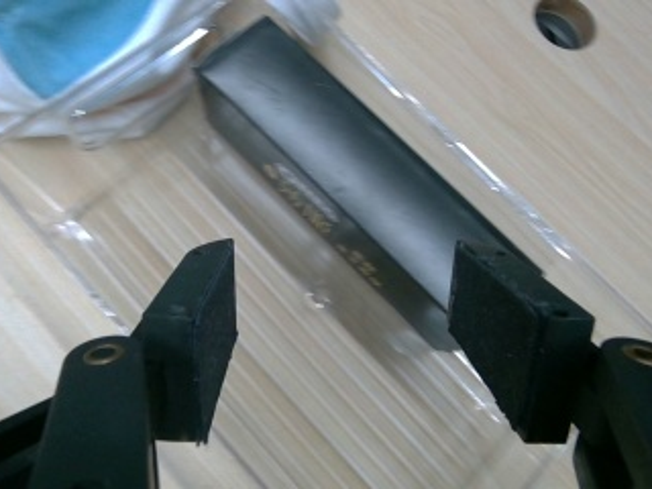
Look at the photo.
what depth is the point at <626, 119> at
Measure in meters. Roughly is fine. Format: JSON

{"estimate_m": 0.32}

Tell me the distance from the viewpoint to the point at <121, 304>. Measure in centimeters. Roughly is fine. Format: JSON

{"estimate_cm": 23}

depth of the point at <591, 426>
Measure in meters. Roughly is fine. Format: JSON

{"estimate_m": 0.07}

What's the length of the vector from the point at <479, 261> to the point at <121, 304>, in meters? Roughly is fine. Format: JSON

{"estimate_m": 0.20}

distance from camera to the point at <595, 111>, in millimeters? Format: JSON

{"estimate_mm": 317}

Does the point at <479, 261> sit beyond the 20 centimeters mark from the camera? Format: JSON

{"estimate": false}

